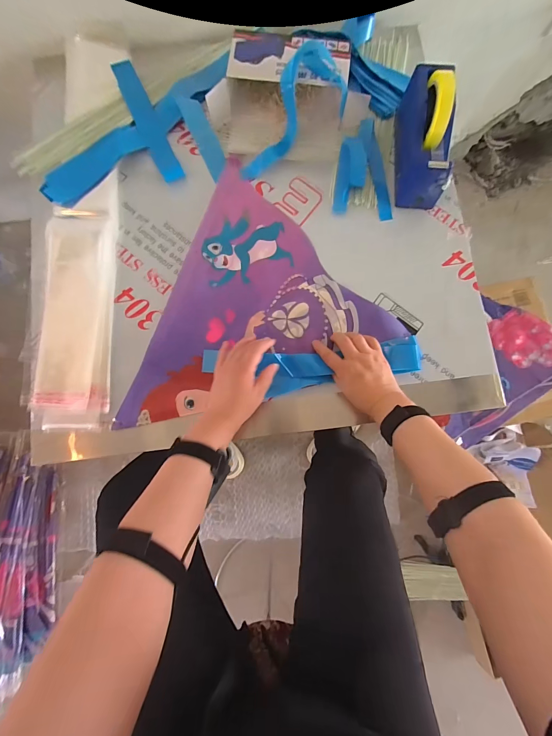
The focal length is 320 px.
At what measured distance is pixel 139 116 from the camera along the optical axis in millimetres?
605

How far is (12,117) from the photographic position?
0.929 metres

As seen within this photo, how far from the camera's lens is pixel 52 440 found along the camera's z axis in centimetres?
53.7

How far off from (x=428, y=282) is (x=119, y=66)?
716mm

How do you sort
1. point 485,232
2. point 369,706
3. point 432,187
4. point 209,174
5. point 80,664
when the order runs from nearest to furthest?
point 80,664 → point 369,706 → point 432,187 → point 209,174 → point 485,232

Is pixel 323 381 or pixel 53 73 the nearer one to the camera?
pixel 323 381

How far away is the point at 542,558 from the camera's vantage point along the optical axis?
272 mm

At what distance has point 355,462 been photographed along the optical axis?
1.671 feet

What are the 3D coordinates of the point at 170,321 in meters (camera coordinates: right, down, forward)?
(-0.182, -0.080, 0.553)

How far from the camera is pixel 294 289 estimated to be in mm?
573

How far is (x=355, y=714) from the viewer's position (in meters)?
0.373

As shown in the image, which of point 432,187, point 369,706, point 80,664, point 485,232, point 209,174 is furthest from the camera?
point 485,232

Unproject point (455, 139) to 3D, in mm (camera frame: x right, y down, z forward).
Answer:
(559, -713, 1003)

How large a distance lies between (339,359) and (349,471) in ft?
0.587

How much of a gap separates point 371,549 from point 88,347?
54.0 cm

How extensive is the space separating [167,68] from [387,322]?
25.54 inches

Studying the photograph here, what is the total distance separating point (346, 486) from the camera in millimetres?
507

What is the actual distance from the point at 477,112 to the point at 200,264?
98.2cm

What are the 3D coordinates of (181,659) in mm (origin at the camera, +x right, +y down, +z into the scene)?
(-126, 388, 428)

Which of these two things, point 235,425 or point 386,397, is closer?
point 235,425

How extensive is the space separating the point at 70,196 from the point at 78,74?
0.256 m

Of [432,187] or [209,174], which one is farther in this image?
[209,174]

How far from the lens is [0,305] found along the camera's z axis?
102.6cm
